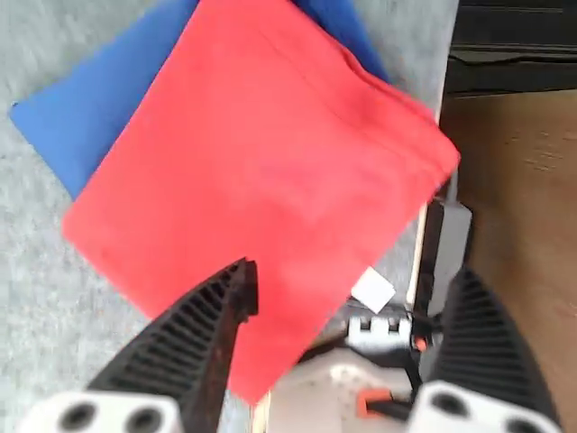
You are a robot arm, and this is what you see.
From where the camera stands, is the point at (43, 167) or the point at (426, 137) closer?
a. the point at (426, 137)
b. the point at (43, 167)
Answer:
a. the point at (426, 137)
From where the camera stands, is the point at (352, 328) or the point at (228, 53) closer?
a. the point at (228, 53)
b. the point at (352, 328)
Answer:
a. the point at (228, 53)
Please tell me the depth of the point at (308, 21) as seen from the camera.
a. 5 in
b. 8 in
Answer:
b. 8 in
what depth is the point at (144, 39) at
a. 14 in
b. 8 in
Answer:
b. 8 in
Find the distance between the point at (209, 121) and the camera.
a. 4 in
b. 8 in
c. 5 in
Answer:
b. 8 in
